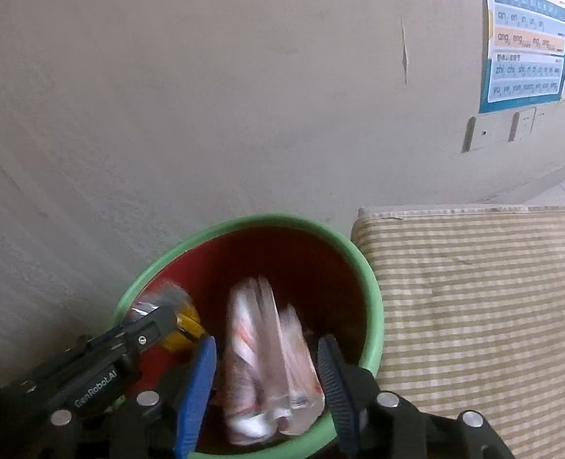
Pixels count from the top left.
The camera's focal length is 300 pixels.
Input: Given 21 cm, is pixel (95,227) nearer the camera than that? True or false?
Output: False
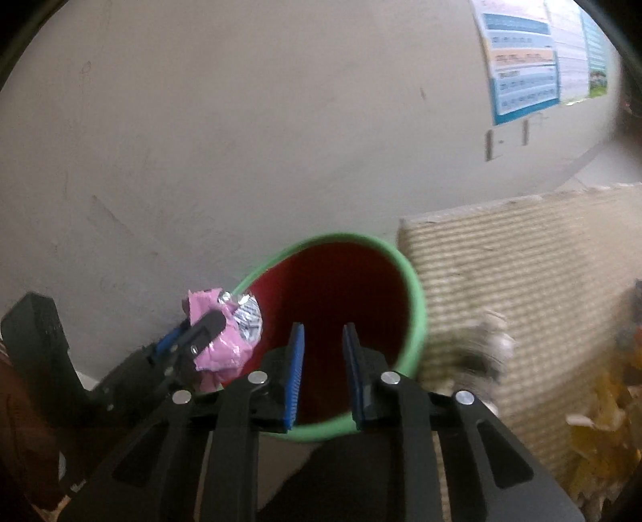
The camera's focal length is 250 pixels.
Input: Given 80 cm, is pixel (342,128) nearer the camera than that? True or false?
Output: True
